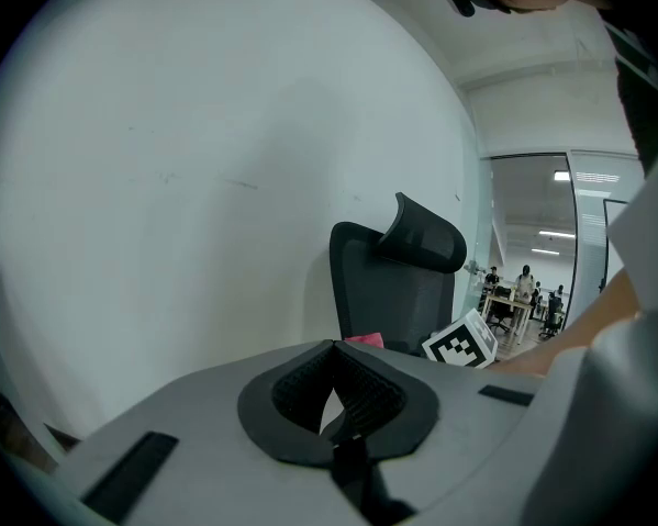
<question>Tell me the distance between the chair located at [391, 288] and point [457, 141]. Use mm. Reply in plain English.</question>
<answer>Roughly 1235mm in a straight line.</answer>
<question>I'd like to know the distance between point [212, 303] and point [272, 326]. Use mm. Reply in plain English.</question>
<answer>About 137mm, straight-line.</answer>
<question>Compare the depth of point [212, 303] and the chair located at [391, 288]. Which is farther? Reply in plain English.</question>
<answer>The chair located at [391, 288] is farther.</answer>
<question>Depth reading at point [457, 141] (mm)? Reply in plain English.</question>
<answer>Close to 812mm.</answer>
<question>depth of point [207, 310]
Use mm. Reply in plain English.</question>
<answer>The camera is 278mm from point [207, 310].</answer>
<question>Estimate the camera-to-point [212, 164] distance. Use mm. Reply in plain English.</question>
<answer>Depth: 251mm.</answer>
